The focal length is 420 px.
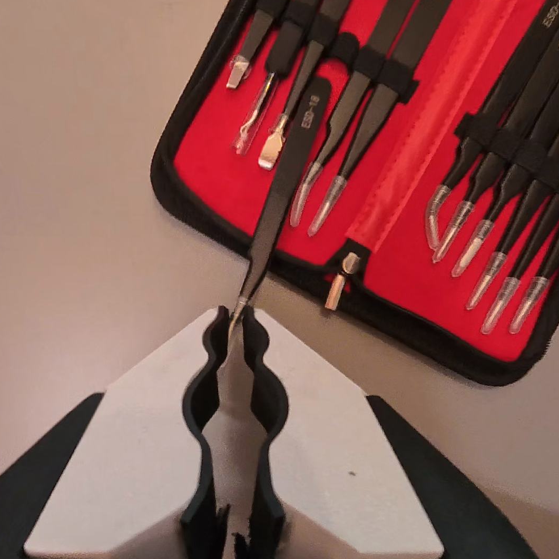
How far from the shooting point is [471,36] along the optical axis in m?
0.204

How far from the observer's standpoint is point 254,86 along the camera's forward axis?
19.1cm

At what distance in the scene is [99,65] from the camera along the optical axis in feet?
0.622

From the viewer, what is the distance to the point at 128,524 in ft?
0.193

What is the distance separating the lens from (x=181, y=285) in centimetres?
18.6

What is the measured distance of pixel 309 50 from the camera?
192 mm

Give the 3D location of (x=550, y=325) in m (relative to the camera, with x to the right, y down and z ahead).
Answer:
(0.114, 0.023, 0.193)

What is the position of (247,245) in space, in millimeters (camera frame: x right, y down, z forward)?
(-15, -12, 181)

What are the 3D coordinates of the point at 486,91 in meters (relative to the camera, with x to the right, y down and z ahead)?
(0.083, -0.073, 0.203)

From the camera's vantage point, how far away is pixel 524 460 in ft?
0.651

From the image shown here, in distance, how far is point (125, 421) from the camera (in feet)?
0.263

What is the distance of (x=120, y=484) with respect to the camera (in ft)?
0.215

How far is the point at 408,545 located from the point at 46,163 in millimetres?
193
